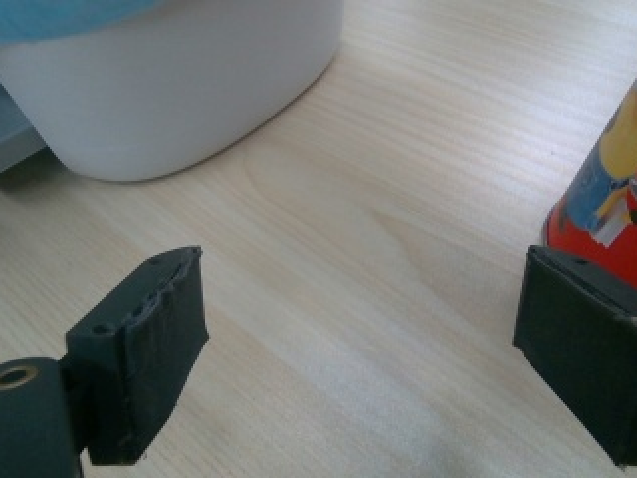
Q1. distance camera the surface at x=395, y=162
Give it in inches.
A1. about 7.6 in

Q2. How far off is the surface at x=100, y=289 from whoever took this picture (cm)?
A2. about 15.9 cm

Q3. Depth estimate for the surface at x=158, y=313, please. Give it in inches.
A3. about 2.8 in

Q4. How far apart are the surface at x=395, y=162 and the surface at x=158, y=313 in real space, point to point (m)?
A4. about 0.143 m

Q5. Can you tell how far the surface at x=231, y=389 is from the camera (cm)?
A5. about 13.7 cm

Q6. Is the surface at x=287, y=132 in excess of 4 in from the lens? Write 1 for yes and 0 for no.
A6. 1

